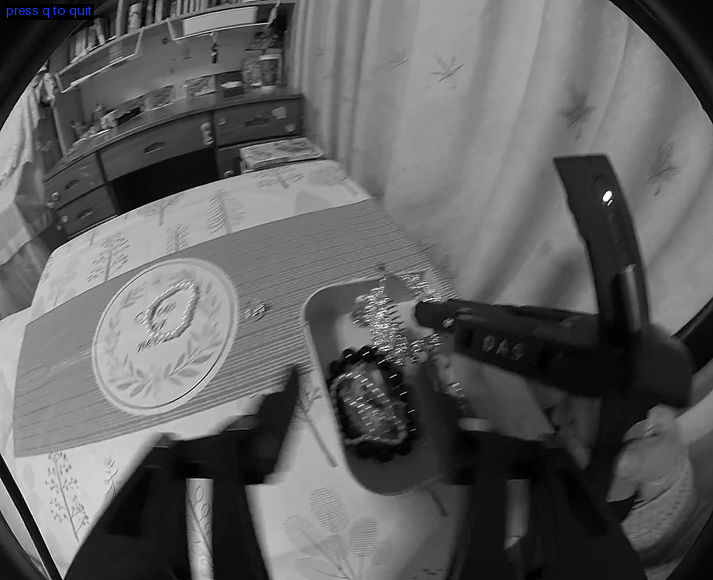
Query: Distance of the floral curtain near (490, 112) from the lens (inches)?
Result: about 11in
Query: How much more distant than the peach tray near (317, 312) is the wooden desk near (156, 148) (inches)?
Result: about 18in
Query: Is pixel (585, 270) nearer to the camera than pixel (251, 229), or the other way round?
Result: pixel (585, 270)
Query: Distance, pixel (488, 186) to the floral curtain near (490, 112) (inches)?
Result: about 5in
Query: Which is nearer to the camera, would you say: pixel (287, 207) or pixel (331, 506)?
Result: pixel (331, 506)
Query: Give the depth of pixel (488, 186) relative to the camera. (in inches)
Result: about 14in
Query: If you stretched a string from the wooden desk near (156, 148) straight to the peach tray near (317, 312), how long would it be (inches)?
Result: about 40in
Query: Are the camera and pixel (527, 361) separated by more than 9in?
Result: no
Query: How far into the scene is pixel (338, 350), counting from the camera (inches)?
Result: about 10in
